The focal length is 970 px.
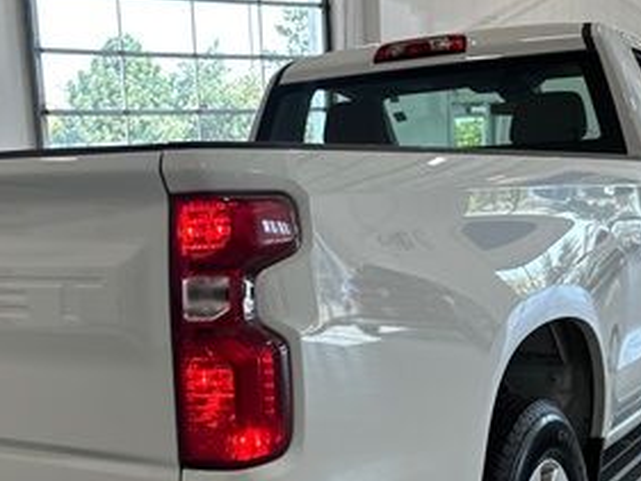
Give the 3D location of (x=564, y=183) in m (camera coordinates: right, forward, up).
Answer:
(0.57, 2.38, 0.13)

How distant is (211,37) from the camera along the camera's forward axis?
11.0 metres

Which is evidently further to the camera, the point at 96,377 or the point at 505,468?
the point at 505,468

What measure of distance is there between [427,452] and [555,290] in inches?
26.1

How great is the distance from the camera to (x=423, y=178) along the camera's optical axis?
1.81m

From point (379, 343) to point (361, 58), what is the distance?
6.30ft

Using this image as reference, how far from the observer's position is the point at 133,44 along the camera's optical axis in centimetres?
1027

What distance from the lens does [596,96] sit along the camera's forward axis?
3077 mm

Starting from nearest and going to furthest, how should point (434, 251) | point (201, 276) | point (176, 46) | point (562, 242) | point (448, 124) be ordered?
1. point (201, 276)
2. point (434, 251)
3. point (562, 242)
4. point (448, 124)
5. point (176, 46)

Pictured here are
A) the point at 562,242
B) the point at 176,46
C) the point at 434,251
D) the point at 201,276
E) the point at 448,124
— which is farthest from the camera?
the point at 176,46

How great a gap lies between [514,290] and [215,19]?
9470 millimetres

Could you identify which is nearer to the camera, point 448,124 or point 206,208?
point 206,208

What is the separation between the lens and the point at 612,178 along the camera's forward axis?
105 inches

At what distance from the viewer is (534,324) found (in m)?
2.16

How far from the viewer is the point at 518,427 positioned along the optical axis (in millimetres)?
2113

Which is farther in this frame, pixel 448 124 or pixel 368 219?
pixel 448 124

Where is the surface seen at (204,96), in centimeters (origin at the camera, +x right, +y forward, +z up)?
(-132, 1097, 161)

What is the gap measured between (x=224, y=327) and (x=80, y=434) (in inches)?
12.0

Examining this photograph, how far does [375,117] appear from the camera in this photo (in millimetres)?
3430

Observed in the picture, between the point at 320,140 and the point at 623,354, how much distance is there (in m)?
1.32

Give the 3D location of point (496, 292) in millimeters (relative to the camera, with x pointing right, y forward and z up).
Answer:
(348, 1973, -107)

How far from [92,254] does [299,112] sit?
2.16 m

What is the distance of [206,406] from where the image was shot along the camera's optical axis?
138 cm
